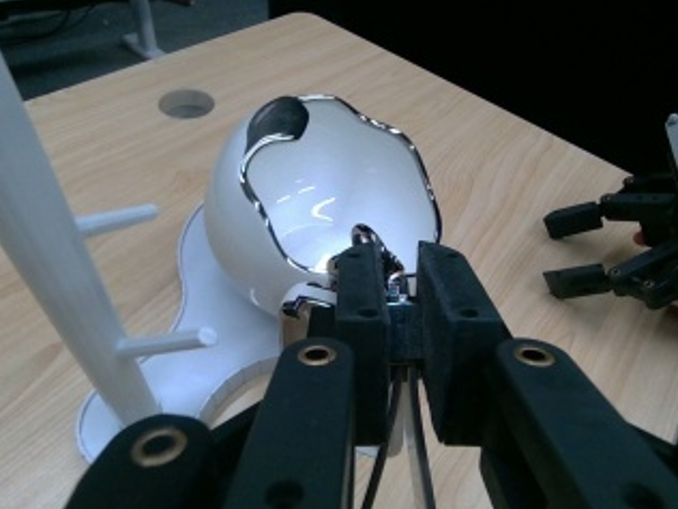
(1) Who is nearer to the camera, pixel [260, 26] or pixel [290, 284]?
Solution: pixel [290, 284]
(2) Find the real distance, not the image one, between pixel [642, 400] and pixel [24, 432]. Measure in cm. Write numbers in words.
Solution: thirty-five centimetres
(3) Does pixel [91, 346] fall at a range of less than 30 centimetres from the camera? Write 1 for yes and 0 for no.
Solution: 1
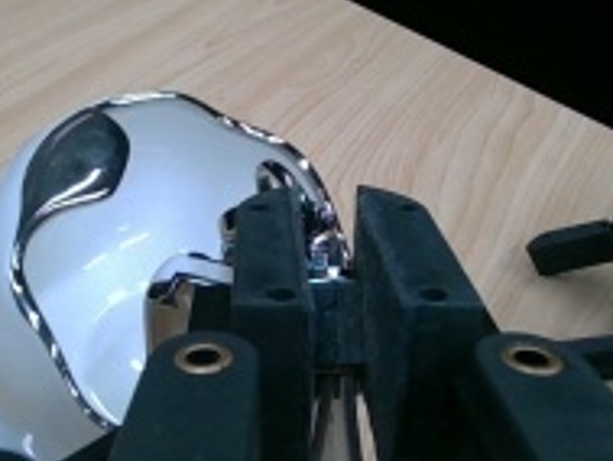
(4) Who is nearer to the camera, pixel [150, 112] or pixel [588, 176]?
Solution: pixel [150, 112]
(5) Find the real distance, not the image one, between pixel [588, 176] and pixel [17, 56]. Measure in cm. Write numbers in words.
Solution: thirty-five centimetres
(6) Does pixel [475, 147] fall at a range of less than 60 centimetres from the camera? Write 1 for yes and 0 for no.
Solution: 1
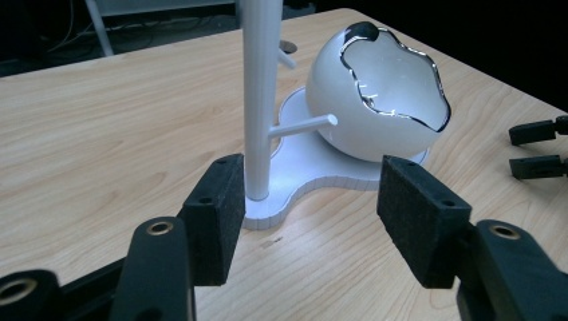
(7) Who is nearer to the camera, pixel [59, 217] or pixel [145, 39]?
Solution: pixel [59, 217]
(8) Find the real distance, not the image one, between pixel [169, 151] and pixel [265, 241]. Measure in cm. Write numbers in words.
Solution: thirteen centimetres
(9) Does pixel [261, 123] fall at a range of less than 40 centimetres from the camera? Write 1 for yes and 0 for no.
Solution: 1
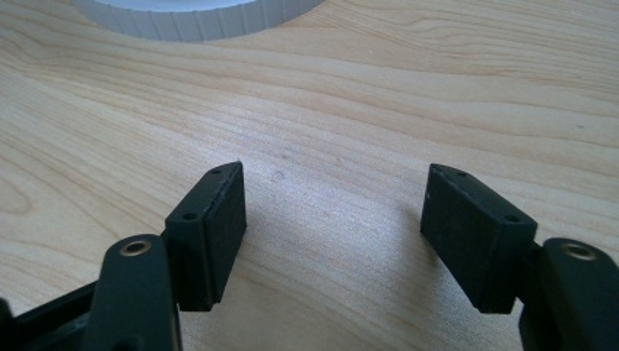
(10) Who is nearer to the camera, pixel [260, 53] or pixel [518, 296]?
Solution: pixel [518, 296]
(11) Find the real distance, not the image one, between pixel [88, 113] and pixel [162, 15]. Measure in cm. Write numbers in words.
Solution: five centimetres
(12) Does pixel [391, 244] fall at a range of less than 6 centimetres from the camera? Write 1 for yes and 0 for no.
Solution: 0
